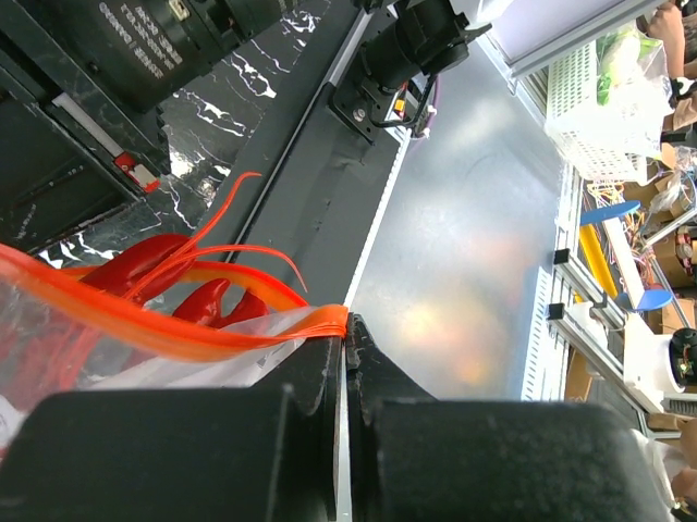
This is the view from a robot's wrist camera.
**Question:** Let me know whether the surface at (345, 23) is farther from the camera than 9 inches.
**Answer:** yes

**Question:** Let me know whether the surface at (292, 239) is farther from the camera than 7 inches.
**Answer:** yes

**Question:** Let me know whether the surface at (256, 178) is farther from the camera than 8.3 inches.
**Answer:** yes

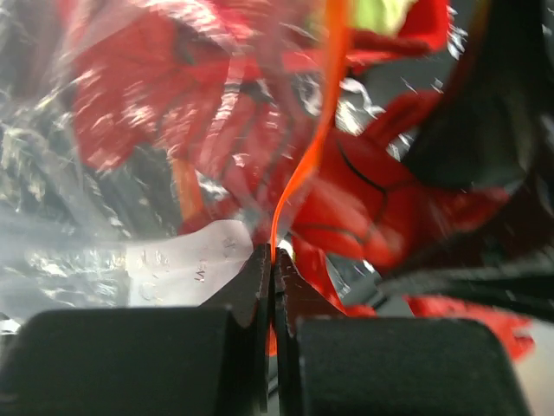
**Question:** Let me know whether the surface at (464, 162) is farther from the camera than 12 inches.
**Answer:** no

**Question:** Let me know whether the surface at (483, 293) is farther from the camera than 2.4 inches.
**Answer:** yes

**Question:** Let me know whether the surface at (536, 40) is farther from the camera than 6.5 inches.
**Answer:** no

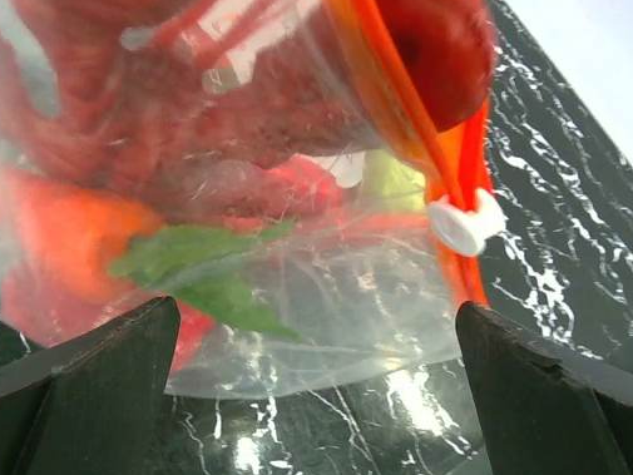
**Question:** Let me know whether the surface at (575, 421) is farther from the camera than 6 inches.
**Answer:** no

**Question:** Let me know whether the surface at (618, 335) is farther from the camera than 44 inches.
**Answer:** no

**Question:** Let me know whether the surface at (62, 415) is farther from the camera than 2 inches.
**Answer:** yes

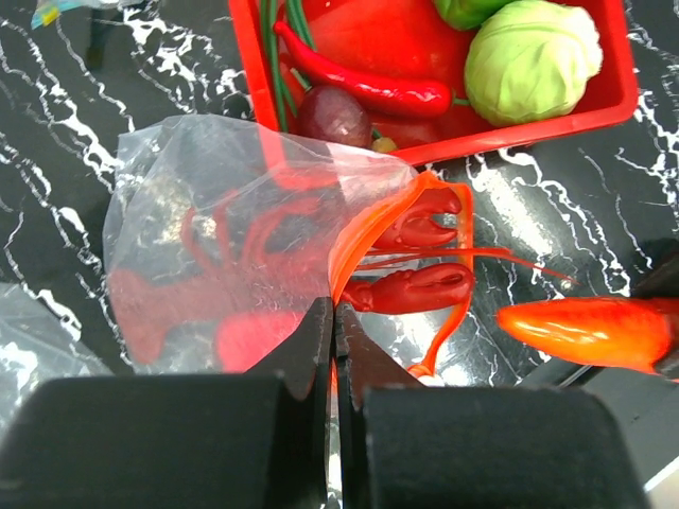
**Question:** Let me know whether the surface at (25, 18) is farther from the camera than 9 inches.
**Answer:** yes

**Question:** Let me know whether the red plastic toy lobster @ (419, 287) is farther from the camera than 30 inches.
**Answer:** no

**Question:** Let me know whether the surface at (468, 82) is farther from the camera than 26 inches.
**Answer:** no

